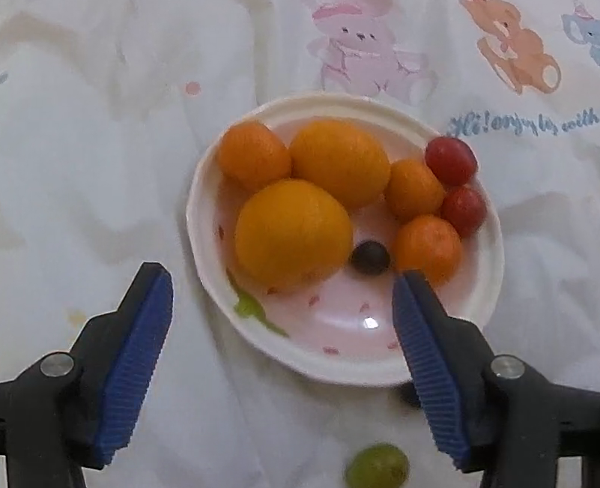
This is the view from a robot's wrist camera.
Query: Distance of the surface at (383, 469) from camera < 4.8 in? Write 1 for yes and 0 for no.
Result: 0
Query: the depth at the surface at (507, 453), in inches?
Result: The depth is 2.5 in.
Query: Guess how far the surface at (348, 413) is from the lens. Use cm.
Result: 24.2 cm.
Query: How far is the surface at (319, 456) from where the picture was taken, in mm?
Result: About 228 mm from the camera.
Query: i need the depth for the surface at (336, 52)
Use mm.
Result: Looks like 352 mm.
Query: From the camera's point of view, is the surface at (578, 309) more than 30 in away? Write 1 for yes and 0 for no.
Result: 0
